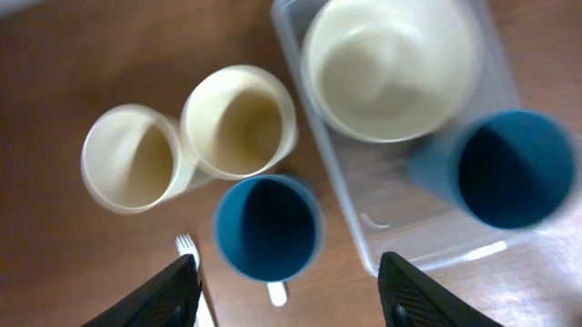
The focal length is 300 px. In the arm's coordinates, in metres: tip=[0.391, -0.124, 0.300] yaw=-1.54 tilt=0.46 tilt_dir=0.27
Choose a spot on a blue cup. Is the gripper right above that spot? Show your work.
Blue cup: at (496, 166)
Spot straight below the gripper: (317, 185)
Offset right in the picture: about 0.193 m
Offset up in the picture: about 0.031 m
Picture right, in the arm's axes = (cos(yaw), sin(yaw)) = (cos(-1.54), sin(-1.54)) = (0.031, -1.000)
Picture up, in the arm's axes = (-sin(yaw), cos(yaw)) = (1.000, 0.031)
Move = offset right * picture right + offset up * picture up = 0.193 * (0.031, -1.000) + 0.031 * (1.000, 0.031) = (0.037, -0.192) m
Target = tip + move = (0.391, -0.124) + (0.037, -0.192) = (0.428, -0.316) m
Distance to move = sqrt(0.037^2 + (-0.192)^2) = 0.196 m
Lined up (within 0.02 m)? 0.196 >= 0.02, so no
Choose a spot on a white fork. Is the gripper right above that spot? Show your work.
White fork: at (185, 243)
Spot straight below the gripper: (317, 185)
Offset right in the picture: about -0.190 m
Offset up in the picture: about -0.088 m
Picture right, in the arm's axes = (cos(yaw), sin(yaw)) = (cos(-1.54), sin(-1.54)) = (0.031, -1.000)
Picture up, in the arm's axes = (-sin(yaw), cos(yaw)) = (1.000, 0.031)
Move = offset right * picture right + offset up * picture up = -0.190 * (0.031, -1.000) + (-0.088) * (1.000, 0.031) = (-0.094, 0.187) m
Target = tip + move = (0.391, -0.124) + (-0.094, 0.187) = (0.297, 0.063) m
Distance to move = sqrt((-0.094)^2 + 0.187^2) = 0.209 m
Lined up (within 0.02 m)? 0.209 >= 0.02, so no
